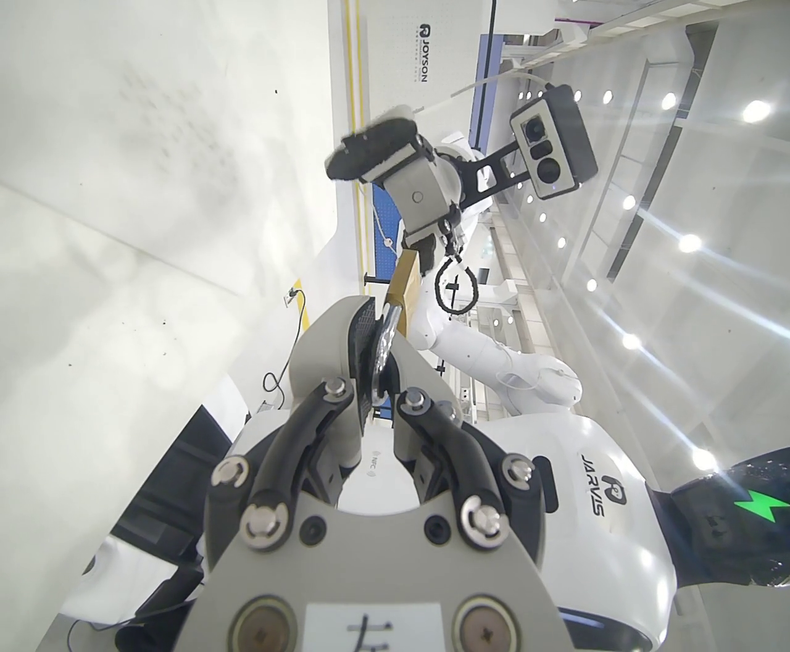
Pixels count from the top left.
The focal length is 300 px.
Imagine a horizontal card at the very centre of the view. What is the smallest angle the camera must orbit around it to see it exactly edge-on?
5 deg
